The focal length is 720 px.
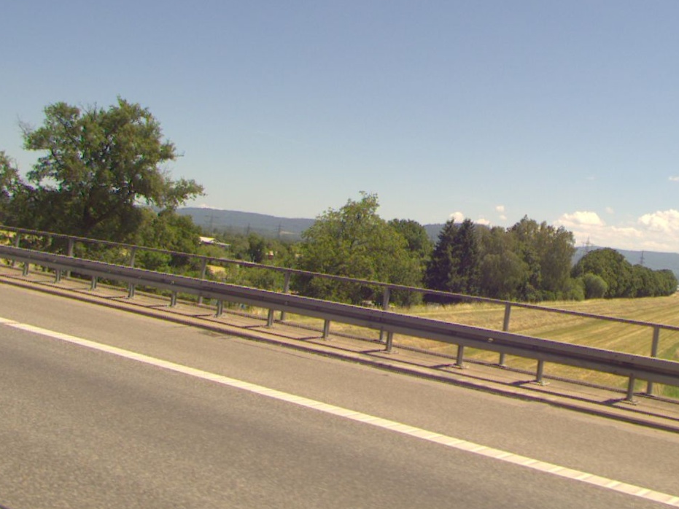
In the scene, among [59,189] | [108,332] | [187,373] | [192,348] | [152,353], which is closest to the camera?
[187,373]

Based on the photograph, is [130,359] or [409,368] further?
[409,368]

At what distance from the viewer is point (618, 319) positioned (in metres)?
10.1

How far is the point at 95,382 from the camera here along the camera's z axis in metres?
7.69

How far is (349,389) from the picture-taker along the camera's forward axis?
8732mm

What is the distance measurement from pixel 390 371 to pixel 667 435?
4005mm

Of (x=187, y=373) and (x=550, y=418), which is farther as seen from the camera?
(x=187, y=373)

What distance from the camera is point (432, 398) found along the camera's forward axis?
856 centimetres

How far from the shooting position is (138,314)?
1416 centimetres

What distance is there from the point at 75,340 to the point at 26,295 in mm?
5925

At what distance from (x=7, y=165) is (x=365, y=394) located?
198 ft

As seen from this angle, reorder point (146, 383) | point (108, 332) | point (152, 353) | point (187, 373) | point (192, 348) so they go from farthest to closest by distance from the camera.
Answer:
1. point (108, 332)
2. point (192, 348)
3. point (152, 353)
4. point (187, 373)
5. point (146, 383)

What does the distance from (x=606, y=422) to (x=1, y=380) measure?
21.1ft

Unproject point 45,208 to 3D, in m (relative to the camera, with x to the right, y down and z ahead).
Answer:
(-22.58, -3.35, 60.88)

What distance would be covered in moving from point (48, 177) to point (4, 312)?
54899 mm

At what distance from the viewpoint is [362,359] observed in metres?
10.9

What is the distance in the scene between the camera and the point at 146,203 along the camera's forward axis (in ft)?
222

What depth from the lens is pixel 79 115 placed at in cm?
6169

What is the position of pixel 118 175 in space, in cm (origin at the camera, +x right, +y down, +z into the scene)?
(-1748, -612, 6195)

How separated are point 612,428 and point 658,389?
7.32ft

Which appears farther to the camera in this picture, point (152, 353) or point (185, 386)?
point (152, 353)

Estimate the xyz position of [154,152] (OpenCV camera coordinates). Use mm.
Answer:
(-14119, -7594, 59449)

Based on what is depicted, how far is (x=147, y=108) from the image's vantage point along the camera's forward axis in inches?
2538
